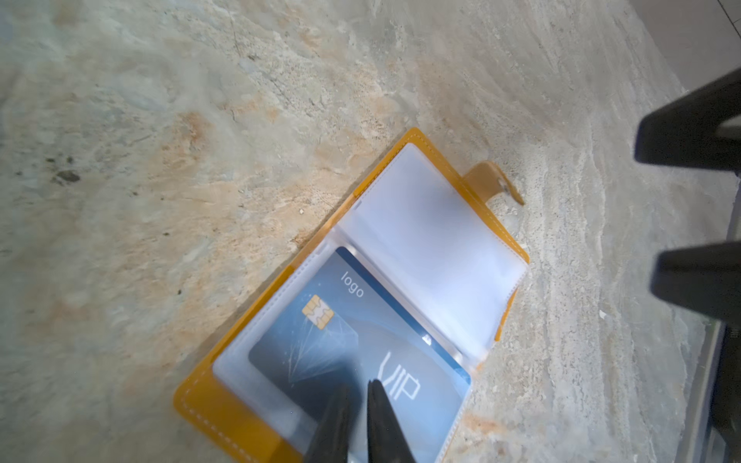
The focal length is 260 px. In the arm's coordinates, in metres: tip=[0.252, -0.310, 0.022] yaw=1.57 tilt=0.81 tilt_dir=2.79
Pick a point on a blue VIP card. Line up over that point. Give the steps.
Blue VIP card: at (343, 336)
Spot straight below the gripper: (340, 386)
Offset right in the picture ≈ -0.003 m
Offset up in the picture ≈ 0.019 m
Picture right, in the arm's axes = (cos(yaw), sin(yaw)) = (cos(1.57), sin(1.57)) = (0.001, 1.000)
Picture up, in the arm's axes = (-sin(yaw), cos(yaw)) = (-1.000, 0.001)
Move = offset right × picture right + offset up × picture up = -0.003 × (0.001, 1.000) + 0.019 × (-1.000, 0.001) = (-0.019, -0.003) m
Goal = tip + move = (0.252, -0.310) + (-0.019, -0.003) = (0.233, -0.313) m
Length of the move = √((-0.019)² + (-0.003)²) = 0.019 m
Lined up already (within 0.02 m)? 0.019 < 0.02, so yes
